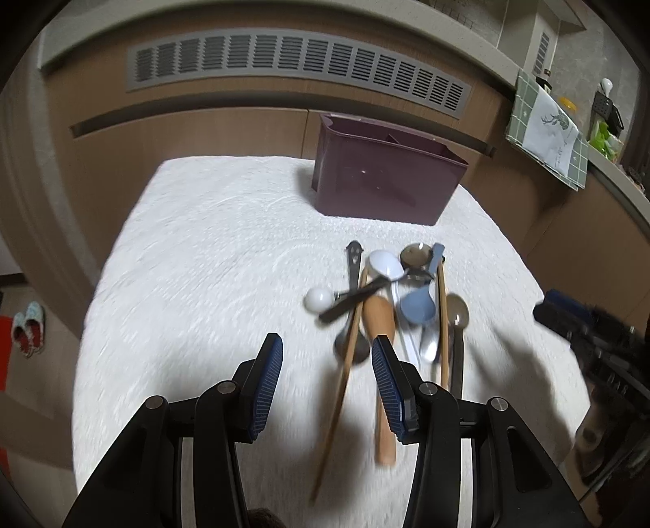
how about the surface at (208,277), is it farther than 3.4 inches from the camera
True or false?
True.

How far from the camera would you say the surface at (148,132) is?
Estimated at 11.0 inches.

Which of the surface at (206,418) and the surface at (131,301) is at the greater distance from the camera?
The surface at (131,301) is more distant.

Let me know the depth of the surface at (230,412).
It's roughly 2.7 inches from the lens.

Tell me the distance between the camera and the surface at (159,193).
10.5 inches from the camera.

